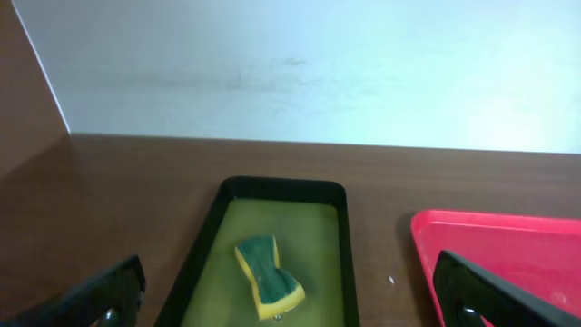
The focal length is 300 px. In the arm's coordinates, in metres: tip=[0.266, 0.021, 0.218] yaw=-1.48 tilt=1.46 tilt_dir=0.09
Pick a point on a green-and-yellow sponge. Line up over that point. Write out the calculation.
Green-and-yellow sponge: at (277, 290)
Where the gripper would land: below the picture
Gap right in the picture ≈ -0.012 m
Gap up in the picture ≈ 0.130 m
Picture right, in the arm's axes = (cos(yaw), sin(yaw)) = (cos(-1.48), sin(-1.48)) = (0.091, -0.996)
Picture up, in the arm's axes = (-sin(yaw), cos(yaw)) = (0.996, 0.091)
Move = gap right * picture right + gap up * picture up = -0.012 * (0.091, -0.996) + 0.130 * (0.996, 0.091) = (0.128, 0.024) m
Target = tip + move = (0.266, 0.021) + (0.128, 0.024) = (0.394, 0.045) m
Distance to move = sqrt(0.128^2 + 0.024^2) = 0.130 m
Lined up before the move (within 0.02 m)? 0.130 >= 0.02, so no
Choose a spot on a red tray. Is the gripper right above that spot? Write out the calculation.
Red tray: at (525, 248)
Where the gripper would land: below the picture
Gap right in the picture ≈ 0.323 m
Gap up in the picture ≈ 0.213 m
Picture right, in the arm's axes = (cos(yaw), sin(yaw)) = (cos(-1.48), sin(-1.48)) = (0.091, -0.996)
Picture up, in the arm's axes = (-sin(yaw), cos(yaw)) = (0.996, 0.091)
Move = gap right * picture right + gap up * picture up = 0.323 * (0.091, -0.996) + 0.213 * (0.996, 0.091) = (0.242, -0.302) m
Target = tip + move = (0.266, 0.021) + (0.242, -0.302) = (0.508, -0.281) m
Distance to move = sqrt(0.242^2 + (-0.302)^2) = 0.387 m
Lined up (within 0.02 m)? 0.387 >= 0.02, so no
